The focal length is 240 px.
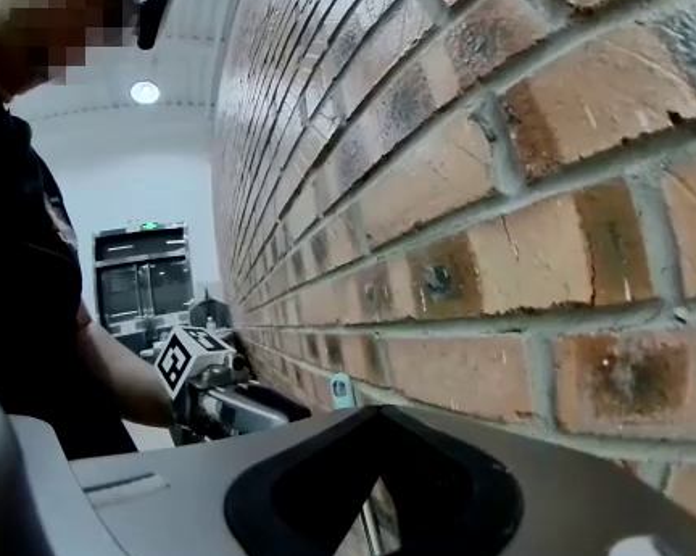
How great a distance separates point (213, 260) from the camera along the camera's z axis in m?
4.438

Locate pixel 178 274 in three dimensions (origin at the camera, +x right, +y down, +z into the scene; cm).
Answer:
(-316.5, -8.4, 415.6)

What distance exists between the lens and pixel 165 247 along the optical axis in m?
4.105

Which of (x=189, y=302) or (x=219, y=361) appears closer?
(x=219, y=361)

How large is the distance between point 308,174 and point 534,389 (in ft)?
0.971

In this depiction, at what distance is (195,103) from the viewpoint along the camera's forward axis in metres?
4.413

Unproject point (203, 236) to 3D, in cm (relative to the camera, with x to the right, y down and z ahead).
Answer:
(-279.0, -81.6, 443.3)

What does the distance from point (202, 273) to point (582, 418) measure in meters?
5.119

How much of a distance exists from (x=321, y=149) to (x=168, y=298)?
197.46 inches

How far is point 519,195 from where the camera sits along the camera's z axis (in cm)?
8.9

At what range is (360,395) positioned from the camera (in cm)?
24.1

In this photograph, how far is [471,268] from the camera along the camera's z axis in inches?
4.54

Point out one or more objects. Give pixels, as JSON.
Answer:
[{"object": "dark glazed doorway", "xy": [137, 278]}]

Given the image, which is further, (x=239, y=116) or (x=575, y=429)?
(x=239, y=116)

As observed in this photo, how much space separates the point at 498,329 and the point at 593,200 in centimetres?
7.2

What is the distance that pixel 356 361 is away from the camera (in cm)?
23.5

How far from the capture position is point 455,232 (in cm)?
12.2

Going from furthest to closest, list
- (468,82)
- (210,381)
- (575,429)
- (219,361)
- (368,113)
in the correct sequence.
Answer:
(219,361), (210,381), (368,113), (468,82), (575,429)
